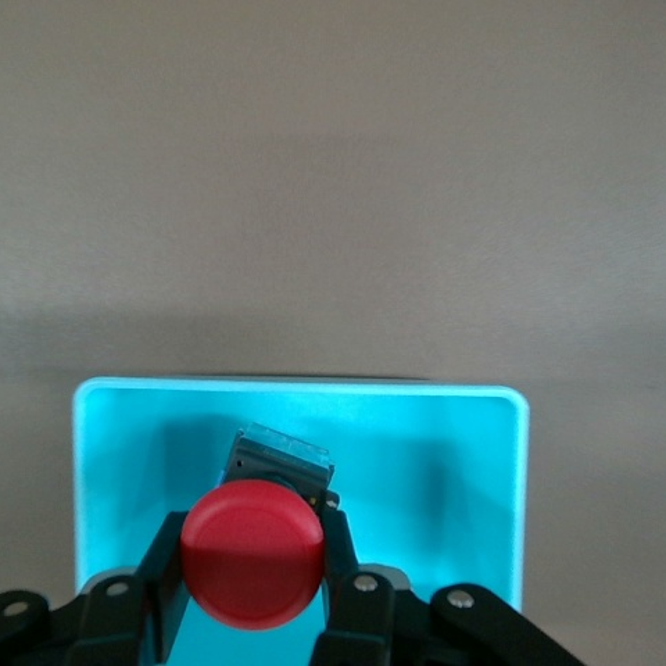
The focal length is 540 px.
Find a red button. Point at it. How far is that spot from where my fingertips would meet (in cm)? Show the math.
Where the fingertips would meet: at (256, 542), depth ≈ 16.4 cm
Red button: at (250, 537), depth ≈ 13.8 cm
Ahead = object depth - fingertip depth = 13.8 - 16.4 = -2.6 cm
Right of the fingertips ≈ 0.0 cm
Down from the fingertips ≈ -1.1 cm
Distance = √(ahead² + right² + down²) = √((-2.6)² + 0.0² + (-1.1)²) = 2.8 cm
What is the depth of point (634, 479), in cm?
23.8
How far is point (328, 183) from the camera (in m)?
0.24
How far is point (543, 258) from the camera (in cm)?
23.3
